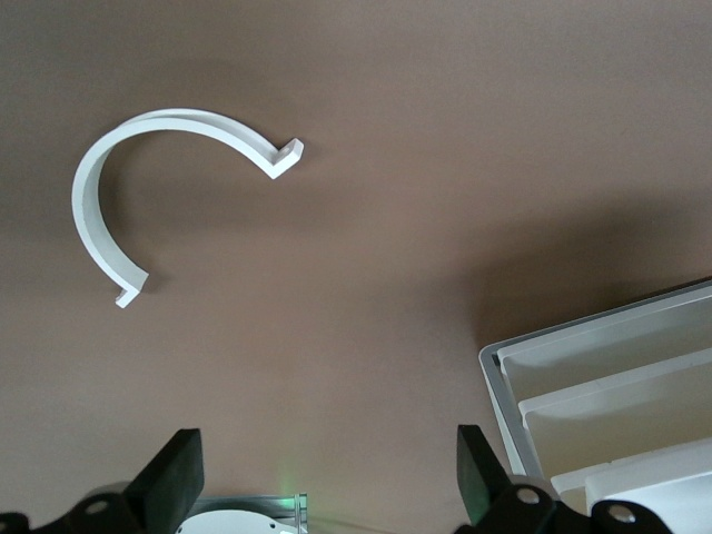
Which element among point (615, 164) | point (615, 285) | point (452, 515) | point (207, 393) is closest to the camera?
point (615, 164)

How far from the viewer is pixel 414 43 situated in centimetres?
27.4

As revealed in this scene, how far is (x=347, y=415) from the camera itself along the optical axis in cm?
48.5

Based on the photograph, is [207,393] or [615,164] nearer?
[615,164]

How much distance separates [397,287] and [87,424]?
1.209 feet

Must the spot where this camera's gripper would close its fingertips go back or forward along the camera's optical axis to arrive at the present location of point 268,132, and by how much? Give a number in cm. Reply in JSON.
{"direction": "forward", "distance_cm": 13.5}

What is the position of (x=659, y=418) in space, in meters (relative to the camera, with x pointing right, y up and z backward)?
(0.248, -0.122, -0.353)

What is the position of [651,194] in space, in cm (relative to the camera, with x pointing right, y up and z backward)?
(23.9, 6.4, -35.0)

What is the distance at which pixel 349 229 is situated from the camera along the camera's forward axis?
0.348 m

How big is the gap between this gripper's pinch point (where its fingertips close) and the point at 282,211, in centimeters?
20.8

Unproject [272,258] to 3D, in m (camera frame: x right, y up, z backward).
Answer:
(-0.073, 0.011, -0.358)

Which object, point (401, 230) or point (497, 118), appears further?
point (401, 230)

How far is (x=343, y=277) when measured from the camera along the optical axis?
37.5 centimetres

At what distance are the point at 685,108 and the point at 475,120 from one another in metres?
0.156

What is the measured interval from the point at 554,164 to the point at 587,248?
94 millimetres

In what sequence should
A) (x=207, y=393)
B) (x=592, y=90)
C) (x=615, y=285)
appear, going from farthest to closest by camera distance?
(x=207, y=393), (x=615, y=285), (x=592, y=90)

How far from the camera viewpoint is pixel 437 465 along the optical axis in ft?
1.835

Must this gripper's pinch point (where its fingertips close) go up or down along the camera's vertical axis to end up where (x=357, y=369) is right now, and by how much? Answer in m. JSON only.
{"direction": "down", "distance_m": 0.038}

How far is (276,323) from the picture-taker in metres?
0.398

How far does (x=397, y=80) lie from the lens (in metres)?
0.286

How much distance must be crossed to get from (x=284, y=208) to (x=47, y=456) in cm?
42.3

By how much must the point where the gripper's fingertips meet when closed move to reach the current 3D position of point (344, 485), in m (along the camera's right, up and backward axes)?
(-0.010, -0.222, -0.407)

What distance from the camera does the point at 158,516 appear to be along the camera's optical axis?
0.118m

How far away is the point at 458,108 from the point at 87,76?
0.799ft

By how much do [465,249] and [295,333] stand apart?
174 mm

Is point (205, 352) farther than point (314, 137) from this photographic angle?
Yes

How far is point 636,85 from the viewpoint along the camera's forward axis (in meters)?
0.299
